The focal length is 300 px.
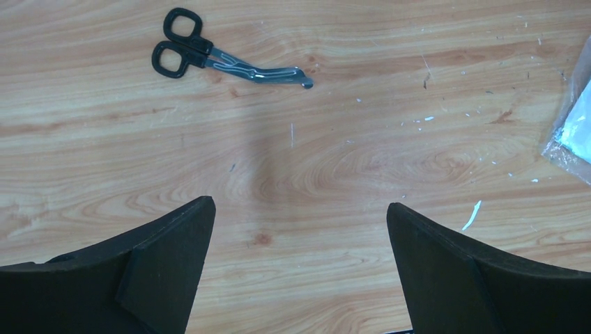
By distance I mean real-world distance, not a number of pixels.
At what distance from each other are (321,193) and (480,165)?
0.158 m

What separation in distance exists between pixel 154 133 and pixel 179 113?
0.030 m

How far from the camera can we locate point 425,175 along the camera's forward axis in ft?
0.957

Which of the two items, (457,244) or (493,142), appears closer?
(457,244)

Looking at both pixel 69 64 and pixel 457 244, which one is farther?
pixel 69 64

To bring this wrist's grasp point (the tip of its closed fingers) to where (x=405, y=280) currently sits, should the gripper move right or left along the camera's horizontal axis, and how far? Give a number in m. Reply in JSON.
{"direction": "right", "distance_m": 0.044}

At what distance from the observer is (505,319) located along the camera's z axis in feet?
0.207

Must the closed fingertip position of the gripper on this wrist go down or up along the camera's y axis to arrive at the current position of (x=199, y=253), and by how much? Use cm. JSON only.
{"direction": "down", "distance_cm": 1.8}

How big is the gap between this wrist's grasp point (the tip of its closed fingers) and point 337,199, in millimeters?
146

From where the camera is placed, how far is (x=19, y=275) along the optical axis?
0.048m

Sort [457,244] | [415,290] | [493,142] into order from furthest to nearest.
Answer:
1. [493,142]
2. [415,290]
3. [457,244]

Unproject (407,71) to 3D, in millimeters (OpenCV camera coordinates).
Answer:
(101, -93, 283)

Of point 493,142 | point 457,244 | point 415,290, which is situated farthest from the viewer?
point 493,142

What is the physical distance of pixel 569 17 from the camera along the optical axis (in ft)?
0.931

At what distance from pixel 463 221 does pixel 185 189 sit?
27.4 cm

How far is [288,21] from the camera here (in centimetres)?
27.5

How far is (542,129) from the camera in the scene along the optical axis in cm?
29.1

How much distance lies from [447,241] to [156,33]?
29.2 cm

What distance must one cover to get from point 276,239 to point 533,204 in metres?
0.259

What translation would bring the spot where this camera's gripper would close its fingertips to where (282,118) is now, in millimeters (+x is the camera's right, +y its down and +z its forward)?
(-16, -67, 133)

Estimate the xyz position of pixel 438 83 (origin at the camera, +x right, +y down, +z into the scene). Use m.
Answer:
(0.131, -0.082, 0.285)

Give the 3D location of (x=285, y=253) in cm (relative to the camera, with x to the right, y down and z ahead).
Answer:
(-1.5, 8.1, 29.3)

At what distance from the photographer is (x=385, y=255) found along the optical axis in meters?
0.297

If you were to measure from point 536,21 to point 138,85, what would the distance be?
0.380 m

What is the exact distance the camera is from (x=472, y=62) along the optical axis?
28.4 cm

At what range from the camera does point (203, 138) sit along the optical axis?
281 millimetres

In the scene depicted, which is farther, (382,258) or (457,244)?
(382,258)
